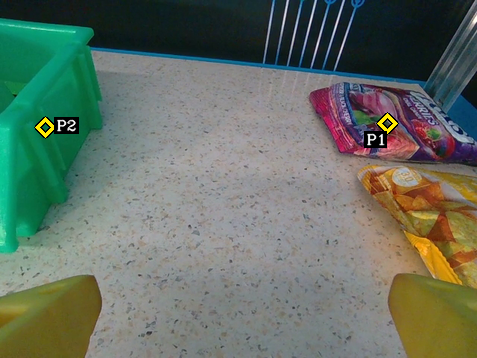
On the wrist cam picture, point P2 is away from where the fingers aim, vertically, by 2.5 centimetres up.
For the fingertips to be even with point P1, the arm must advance 20.6 centimetres.
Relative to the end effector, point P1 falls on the right.
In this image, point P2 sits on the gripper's left.
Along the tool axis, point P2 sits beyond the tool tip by 10.0 centimetres.
